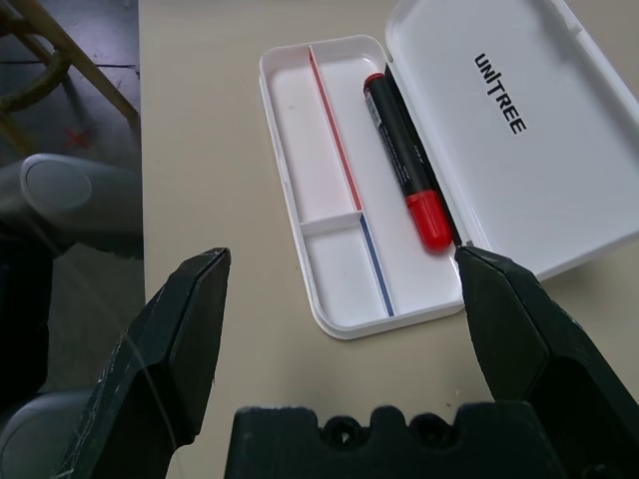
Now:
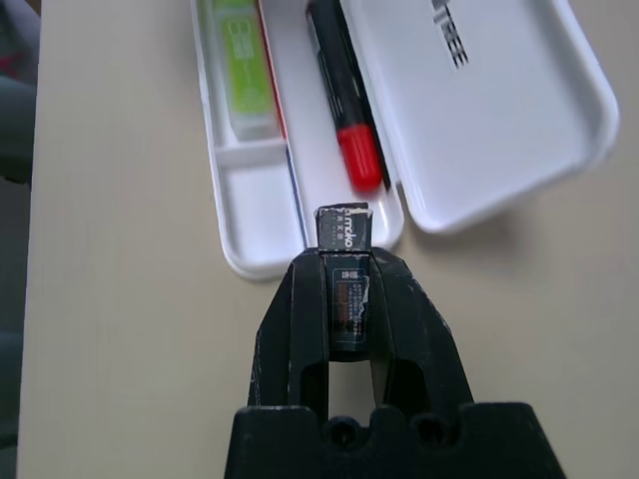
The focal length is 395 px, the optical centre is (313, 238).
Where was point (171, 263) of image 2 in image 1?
[267, 328]
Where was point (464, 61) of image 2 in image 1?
[522, 129]
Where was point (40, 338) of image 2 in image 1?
hidden
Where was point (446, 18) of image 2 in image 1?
[500, 91]
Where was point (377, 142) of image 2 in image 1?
[444, 204]
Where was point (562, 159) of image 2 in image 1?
[633, 219]
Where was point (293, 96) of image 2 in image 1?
[361, 167]
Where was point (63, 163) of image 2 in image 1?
[169, 243]
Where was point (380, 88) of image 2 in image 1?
[441, 153]
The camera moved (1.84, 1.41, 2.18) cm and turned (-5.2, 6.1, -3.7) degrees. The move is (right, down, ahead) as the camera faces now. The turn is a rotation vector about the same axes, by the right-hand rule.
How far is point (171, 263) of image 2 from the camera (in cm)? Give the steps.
In image 1: (267, 328)
Lens distortion: small
Corrected for the turn = (267, 328) rotated by (5.2, -6.1, 3.7) degrees = (220, 288)
Shift in x = 220 - 171 = 49 px
Pixels from centre = 220 - 313 = -93 px
Depth = (focal length · move right - pixels from centre · move ahead) / shift = (395 · 1.84 - (-93) · 2.18) / 49 = (726.8 - (-202.74)) / 49 = 929.54 / 49 = 19.0 cm
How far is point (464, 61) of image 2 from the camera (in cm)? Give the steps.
In image 1: (522, 129)
Lens distortion: small
Corrected for the turn = (522, 129) rotated by (5.2, -6.1, 3.7) degrees = (483, 108)
Shift in y = 108 - 61 = 47 px
Pixels from centre = 108 - 238 = -130 px
Depth = (focal length · move down - pixels from centre · move ahead) / shift = (395 · 1.41 - (-130) · 2.18) / 47 = (556.95 - (-283.4)) / 47 = 840.35 / 47 = 17.9 cm
